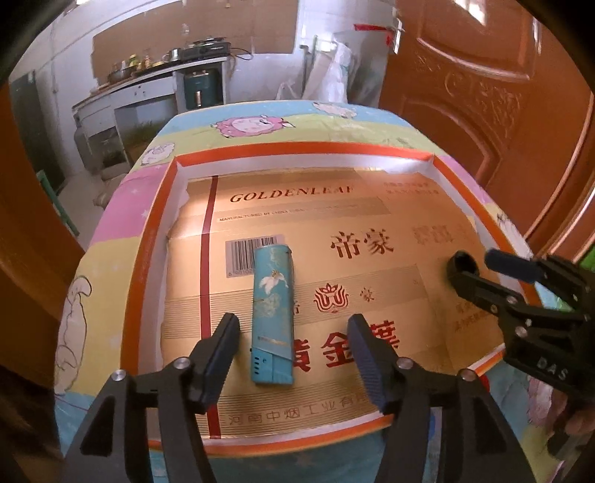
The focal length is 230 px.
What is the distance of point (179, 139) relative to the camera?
28.4cm

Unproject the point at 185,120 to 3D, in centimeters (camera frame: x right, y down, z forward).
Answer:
(-21.7, -27.6, 35.1)

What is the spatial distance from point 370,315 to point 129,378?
0.131 meters

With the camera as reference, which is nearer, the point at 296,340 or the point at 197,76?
the point at 296,340

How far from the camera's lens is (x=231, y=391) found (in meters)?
0.103

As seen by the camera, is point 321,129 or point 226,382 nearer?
point 226,382

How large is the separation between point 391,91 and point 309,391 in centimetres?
106.6

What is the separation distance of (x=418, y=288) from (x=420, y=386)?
98mm

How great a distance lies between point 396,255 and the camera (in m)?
0.158

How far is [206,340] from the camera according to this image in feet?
0.296

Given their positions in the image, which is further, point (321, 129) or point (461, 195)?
point (321, 129)

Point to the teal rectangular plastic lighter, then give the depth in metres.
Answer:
[272, 312], 0.117 metres

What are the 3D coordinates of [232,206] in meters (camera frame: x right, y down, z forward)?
(-0.052, -0.044, 0.180)

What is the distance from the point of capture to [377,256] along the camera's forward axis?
15.6 centimetres

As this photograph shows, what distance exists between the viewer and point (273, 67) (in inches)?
52.87

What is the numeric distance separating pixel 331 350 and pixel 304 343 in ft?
0.050

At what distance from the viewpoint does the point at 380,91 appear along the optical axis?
1.065m

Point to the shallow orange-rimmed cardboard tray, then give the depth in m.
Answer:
(149, 237), 0.130 m

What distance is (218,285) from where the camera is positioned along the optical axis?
0.136m
